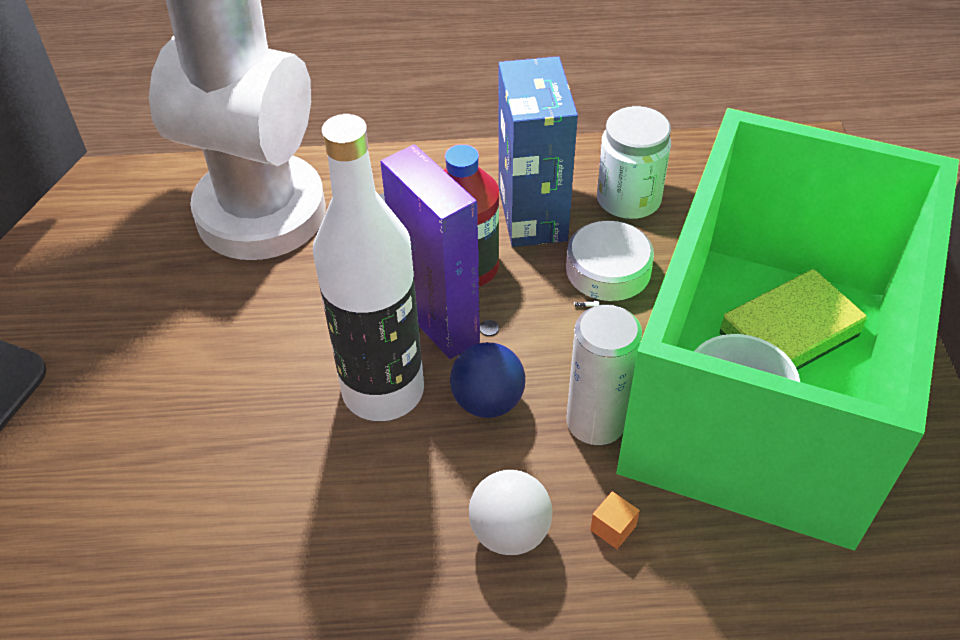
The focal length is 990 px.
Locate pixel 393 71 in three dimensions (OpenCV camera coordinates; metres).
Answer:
(-0.204, -0.585, 2.331)

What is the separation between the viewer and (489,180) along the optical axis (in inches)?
36.44

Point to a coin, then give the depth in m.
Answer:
(489, 328), 0.953 m

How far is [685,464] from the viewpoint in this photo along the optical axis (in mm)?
801

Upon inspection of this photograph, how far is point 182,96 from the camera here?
900 mm

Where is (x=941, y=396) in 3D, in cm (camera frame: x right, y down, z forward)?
(41.8, 6.9, 89.7)

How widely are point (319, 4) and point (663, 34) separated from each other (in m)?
0.868

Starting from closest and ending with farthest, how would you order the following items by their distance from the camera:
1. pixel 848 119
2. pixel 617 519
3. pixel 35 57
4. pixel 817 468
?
pixel 817 468, pixel 617 519, pixel 35 57, pixel 848 119

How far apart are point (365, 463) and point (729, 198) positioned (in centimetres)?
42.8

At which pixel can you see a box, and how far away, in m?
(536, 150), 0.929 m

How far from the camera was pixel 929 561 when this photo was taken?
0.794 meters

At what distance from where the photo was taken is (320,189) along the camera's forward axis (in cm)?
103.8

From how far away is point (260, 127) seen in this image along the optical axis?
89.1cm

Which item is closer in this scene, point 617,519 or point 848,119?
point 617,519

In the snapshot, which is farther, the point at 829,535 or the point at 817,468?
the point at 829,535

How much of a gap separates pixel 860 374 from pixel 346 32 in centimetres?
183.4

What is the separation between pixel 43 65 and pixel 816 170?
71.8cm

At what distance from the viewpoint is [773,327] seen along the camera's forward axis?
0.911 meters

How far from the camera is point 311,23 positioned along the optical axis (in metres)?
2.464
